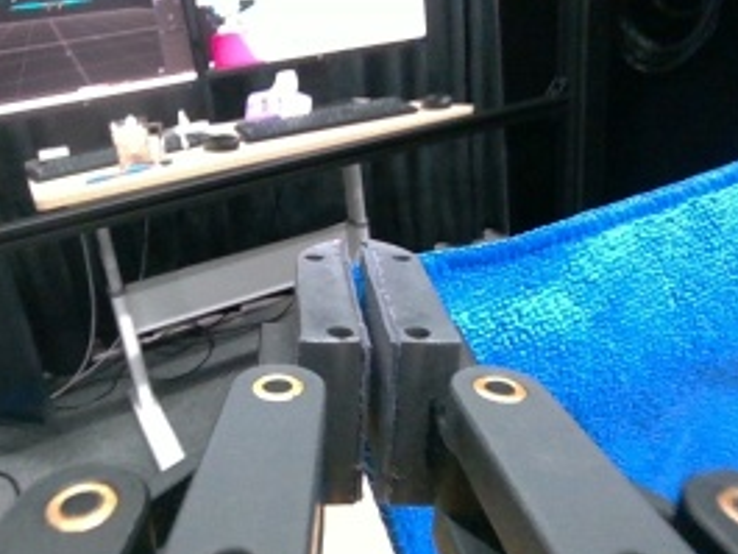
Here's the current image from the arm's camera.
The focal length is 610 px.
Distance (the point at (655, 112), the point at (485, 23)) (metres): 1.16
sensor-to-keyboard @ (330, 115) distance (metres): 1.45
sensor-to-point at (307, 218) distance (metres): 2.21
